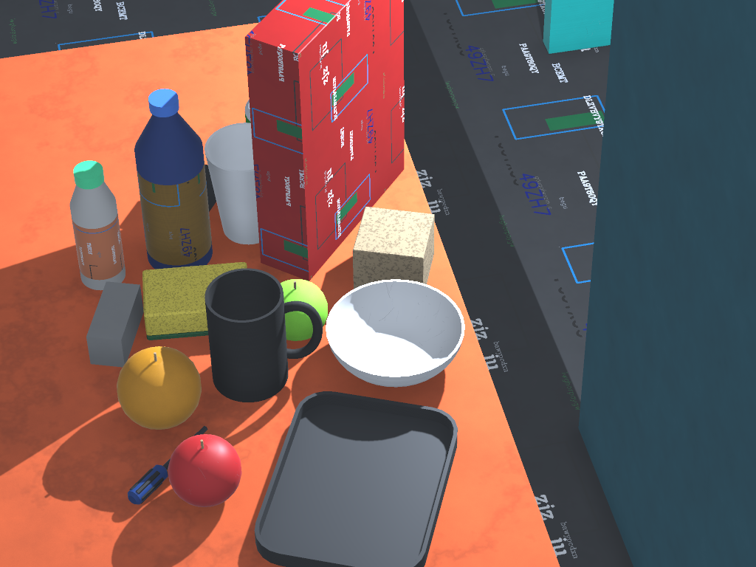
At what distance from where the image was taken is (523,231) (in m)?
3.463

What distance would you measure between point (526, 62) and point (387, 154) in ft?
5.450

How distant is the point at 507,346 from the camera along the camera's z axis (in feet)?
10.695

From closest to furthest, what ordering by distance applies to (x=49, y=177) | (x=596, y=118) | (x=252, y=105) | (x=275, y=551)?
(x=275, y=551) < (x=252, y=105) < (x=49, y=177) < (x=596, y=118)

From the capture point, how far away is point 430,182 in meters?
3.560

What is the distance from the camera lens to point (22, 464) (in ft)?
6.370

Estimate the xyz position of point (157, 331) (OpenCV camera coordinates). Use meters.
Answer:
(-0.225, 0.049, 2.053)

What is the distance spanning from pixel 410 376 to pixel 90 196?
378 mm

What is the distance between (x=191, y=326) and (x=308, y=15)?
1.120 feet

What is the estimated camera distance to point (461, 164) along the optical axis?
3.595m

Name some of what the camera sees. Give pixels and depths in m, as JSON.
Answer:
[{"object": "bottle", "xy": [173, 187], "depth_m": 2.049}, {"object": "block", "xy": [115, 324], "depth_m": 2.024}]

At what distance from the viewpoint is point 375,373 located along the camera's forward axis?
77.25 inches

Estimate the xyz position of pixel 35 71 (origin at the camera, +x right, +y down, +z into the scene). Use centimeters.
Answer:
(-40.9, -25.2, 239.5)

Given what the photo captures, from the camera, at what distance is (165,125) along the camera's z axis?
2.020 meters

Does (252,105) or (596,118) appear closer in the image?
(252,105)

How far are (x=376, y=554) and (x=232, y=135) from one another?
1.720ft

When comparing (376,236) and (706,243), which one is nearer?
(376,236)

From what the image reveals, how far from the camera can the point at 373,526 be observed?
6.153 feet
